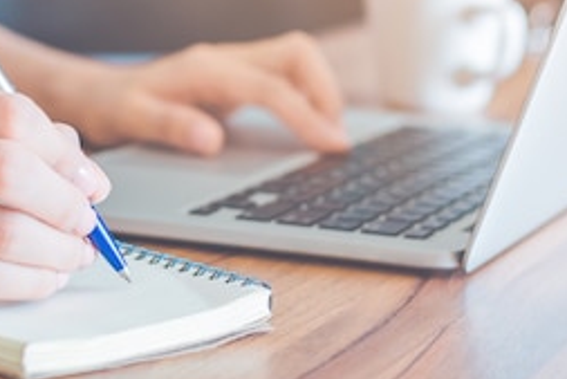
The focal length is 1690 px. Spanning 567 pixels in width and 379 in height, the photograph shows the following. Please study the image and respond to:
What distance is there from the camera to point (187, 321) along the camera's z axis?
68 centimetres

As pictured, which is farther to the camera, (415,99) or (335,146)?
(415,99)

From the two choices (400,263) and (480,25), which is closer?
(400,263)

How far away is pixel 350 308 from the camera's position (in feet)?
2.48

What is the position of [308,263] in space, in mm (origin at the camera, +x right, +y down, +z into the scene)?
(12, 36, 829)

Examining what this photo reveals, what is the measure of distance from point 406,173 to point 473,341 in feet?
0.94

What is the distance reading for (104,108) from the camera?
3.61ft

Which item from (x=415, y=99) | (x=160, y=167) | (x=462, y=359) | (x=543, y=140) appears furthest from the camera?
(x=415, y=99)

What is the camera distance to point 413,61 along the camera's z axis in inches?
49.5

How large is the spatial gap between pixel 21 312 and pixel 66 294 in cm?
3

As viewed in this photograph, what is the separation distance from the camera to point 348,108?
1236 millimetres

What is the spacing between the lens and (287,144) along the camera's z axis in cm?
108

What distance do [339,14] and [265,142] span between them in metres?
0.64

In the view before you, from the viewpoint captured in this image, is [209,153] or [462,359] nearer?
[462,359]

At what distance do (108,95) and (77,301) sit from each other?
1.35 feet

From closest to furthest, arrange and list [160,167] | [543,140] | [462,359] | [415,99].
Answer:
1. [462,359]
2. [543,140]
3. [160,167]
4. [415,99]

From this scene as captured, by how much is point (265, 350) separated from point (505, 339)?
0.34 feet

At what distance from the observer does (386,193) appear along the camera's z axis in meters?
0.93

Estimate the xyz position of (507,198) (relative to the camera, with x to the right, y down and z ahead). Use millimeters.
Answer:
(106, 4, 806)

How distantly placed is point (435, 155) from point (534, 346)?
0.35m

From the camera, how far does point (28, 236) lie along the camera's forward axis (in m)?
0.68

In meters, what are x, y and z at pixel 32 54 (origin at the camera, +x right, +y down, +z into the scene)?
(-0.18, -0.10, 1.21)

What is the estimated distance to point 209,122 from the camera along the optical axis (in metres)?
1.04
